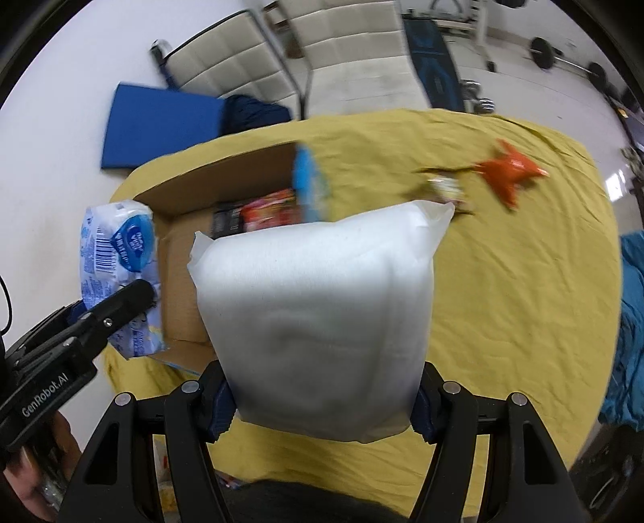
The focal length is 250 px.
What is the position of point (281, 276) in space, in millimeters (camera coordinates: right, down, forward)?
(-11, 1, 72)

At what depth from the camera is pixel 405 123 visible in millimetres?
298

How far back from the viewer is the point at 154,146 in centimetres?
55.9

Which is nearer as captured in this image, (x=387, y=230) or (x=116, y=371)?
(x=387, y=230)

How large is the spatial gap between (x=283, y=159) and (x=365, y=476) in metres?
0.444

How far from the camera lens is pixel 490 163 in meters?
0.246

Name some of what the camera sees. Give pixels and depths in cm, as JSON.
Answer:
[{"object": "orange snack bag", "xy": [509, 173], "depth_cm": 23.0}, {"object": "plain white pack", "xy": [318, 314], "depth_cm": 7.2}, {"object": "small yellowish snack bag", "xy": [445, 187], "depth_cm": 24.2}, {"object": "red packet", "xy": [272, 215], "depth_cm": 30.8}, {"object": "yellow-clothed table", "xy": [503, 290], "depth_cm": 24.5}, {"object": "blue mat", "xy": [161, 125], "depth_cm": 55.6}]

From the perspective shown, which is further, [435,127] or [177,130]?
[177,130]

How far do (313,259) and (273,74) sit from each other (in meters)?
0.928

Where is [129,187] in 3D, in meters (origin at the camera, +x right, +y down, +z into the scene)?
(-0.508, -0.228, 0.487)

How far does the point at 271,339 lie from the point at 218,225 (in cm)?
32.5

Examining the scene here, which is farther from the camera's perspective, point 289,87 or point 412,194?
point 289,87

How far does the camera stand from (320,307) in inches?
2.80

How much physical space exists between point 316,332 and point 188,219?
1.387ft

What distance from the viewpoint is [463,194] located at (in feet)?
0.897

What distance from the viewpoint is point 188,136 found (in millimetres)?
644

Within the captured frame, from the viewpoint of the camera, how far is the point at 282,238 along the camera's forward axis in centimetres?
7.8

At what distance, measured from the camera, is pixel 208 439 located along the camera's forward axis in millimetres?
61
